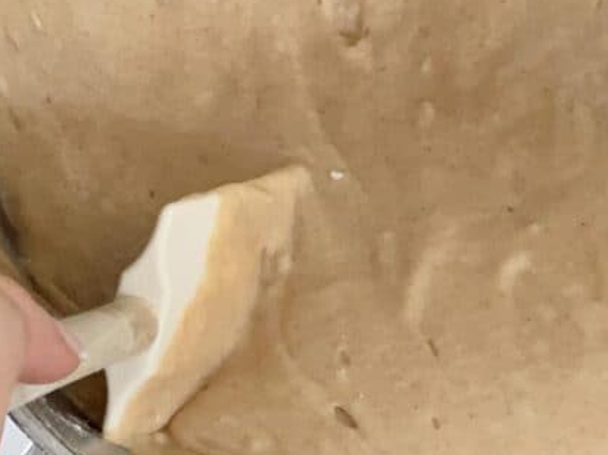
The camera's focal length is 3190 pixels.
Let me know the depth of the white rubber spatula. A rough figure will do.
About 710 mm
